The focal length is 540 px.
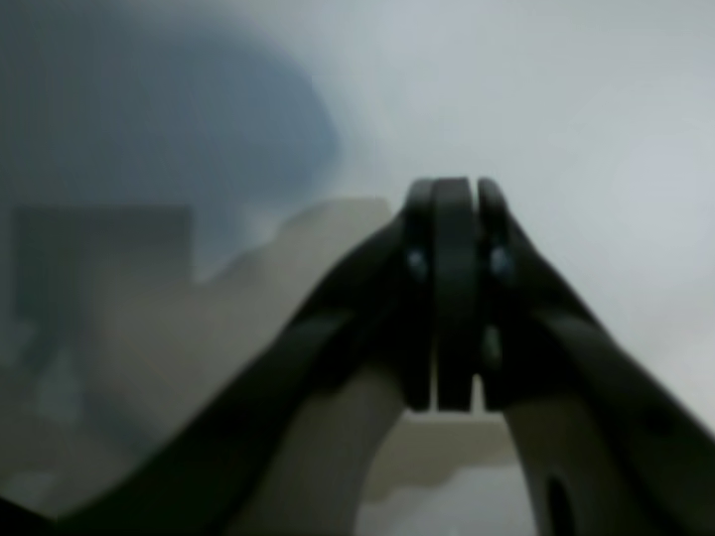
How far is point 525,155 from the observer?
6.42 inches

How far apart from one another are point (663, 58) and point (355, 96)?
0.321ft

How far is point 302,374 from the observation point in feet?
0.235

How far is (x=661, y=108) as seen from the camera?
0.501ft

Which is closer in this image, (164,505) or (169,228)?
(164,505)

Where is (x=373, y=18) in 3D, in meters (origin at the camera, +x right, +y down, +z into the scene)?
(0.006, -0.079, 0.169)

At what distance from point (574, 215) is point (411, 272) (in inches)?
3.53

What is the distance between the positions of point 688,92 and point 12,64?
8.16 inches

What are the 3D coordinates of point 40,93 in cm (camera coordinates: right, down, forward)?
(-9.6, -5.4, 18.1)

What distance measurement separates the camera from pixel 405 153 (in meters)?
0.171

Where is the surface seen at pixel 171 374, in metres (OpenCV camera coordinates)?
(-0.059, 0.035, 0.191)

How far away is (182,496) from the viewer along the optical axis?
5.8cm

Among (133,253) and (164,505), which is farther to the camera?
(133,253)

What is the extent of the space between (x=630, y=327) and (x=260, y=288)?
11.9cm

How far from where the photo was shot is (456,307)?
9.4 cm

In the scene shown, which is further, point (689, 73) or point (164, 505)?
point (689, 73)

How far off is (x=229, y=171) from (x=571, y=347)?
138 mm

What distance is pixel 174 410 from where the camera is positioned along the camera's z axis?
0.627 ft

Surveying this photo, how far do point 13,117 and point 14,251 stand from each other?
42mm

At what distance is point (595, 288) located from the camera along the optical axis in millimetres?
160

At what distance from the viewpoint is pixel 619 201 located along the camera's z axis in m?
0.157
